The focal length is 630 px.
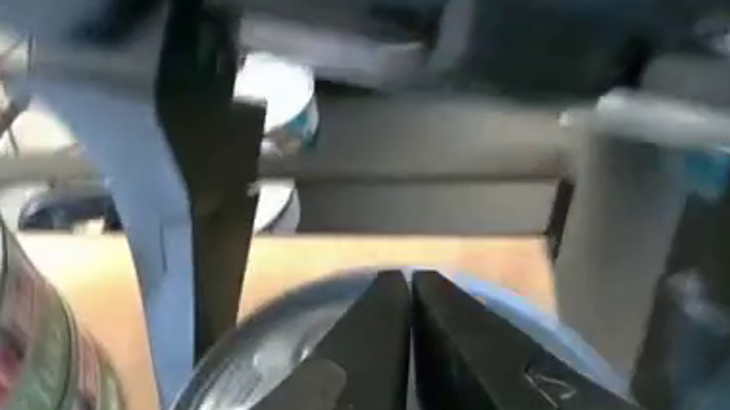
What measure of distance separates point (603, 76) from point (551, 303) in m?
0.084

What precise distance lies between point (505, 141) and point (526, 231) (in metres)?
0.074

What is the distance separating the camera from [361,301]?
3.59 inches

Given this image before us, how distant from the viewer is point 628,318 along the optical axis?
0.320 m

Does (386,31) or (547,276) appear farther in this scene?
(547,276)

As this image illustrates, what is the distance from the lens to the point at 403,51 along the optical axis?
0.319 ft

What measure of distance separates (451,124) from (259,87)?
13.1 centimetres

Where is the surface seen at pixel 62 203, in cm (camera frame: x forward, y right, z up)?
(35.9, -17.6, 0.1)

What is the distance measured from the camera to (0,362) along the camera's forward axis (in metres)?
0.100

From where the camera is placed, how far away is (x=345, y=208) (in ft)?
1.262

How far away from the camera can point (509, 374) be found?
6.9 cm

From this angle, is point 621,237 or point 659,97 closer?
point 659,97

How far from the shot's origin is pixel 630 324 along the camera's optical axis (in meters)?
0.318

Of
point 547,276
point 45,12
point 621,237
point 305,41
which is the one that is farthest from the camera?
point 621,237

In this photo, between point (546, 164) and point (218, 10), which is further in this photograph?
point (546, 164)

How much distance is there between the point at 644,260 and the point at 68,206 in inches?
12.81

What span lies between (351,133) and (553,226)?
0.147 metres

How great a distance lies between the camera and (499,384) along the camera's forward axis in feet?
0.218

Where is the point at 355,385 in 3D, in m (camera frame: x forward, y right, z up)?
(0.066, -0.001, -0.019)

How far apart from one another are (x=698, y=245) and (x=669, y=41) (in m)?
0.043

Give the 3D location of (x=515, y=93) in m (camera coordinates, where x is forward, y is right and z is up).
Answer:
(0.093, 0.022, 0.017)

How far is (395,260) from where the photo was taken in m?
0.173

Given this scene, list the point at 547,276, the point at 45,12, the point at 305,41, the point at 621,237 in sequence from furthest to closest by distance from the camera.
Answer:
the point at 621,237, the point at 547,276, the point at 305,41, the point at 45,12
